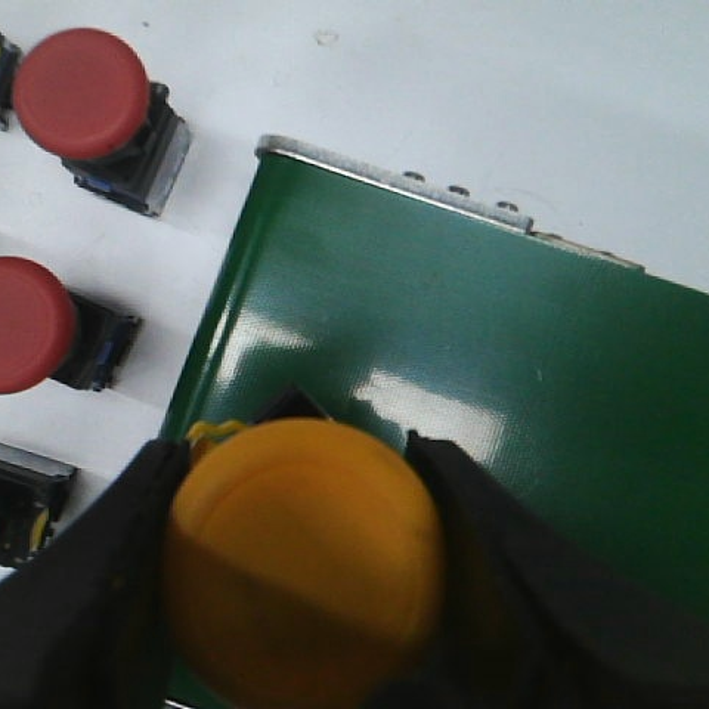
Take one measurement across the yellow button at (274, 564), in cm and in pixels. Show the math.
Physical size ≈ 3.9 cm
Endpoints: (164, 564), (443, 564)
Size in pixels = 443 − 164 = 279 px
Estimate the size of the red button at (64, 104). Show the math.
Physical size ≈ 3.7 cm
Endpoints: (26, 131), (136, 57)
Size in pixels = √((136 − 26)² + (131 − 57)²) = 133 px
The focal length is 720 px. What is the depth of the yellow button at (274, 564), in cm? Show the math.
Distance from the camera = focal length × physical size ÷ size in pixels = 720 × 3.9 ÷ 279 = 10.1 cm
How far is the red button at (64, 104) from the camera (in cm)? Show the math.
Distance from the camera = focal length × physical size ÷ size in pixels = 720 × 3.7 ÷ 133 = 20.0 cm
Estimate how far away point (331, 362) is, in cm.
20.0
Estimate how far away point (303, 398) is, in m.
0.166
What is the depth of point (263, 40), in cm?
28.1
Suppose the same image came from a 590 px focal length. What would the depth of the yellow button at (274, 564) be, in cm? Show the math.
Distance from the camera = focal length × physical size ÷ size in pixels = 590 × 3.9 ÷ 279 = 8.2 cm
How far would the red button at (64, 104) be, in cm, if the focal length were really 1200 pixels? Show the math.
Distance from the camera = focal length × physical size ÷ size in pixels = 1200 × 3.7 ÷ 133 = 33.4 cm
